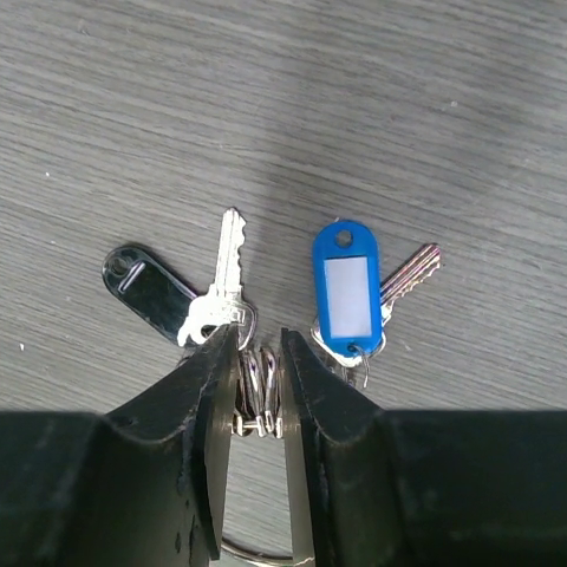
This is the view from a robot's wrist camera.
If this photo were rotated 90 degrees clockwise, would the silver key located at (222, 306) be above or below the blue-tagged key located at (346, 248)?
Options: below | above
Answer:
above
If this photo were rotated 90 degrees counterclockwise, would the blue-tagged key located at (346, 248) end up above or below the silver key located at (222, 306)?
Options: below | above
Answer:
above
